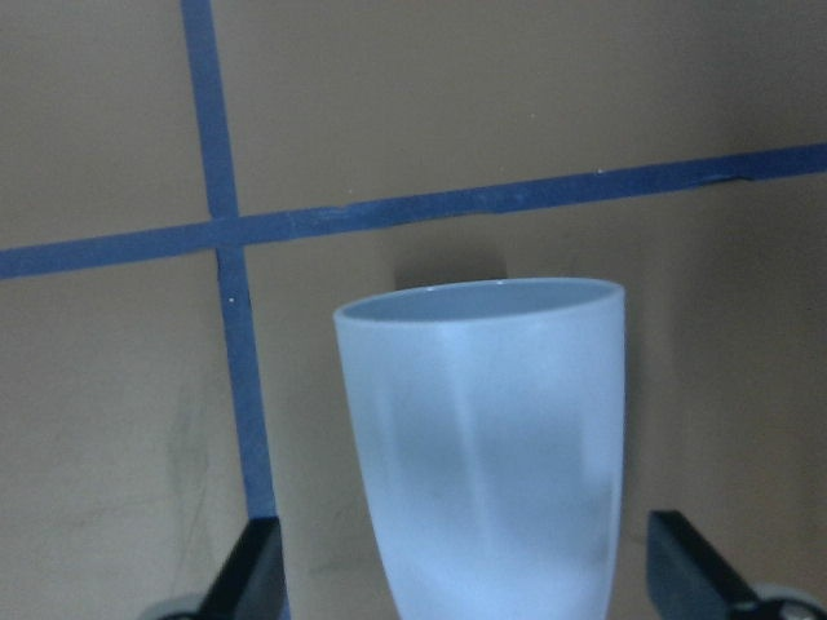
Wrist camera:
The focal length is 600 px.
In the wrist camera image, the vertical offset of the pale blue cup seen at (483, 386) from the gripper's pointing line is 43 mm up.
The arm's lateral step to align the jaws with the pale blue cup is 4 mm right.
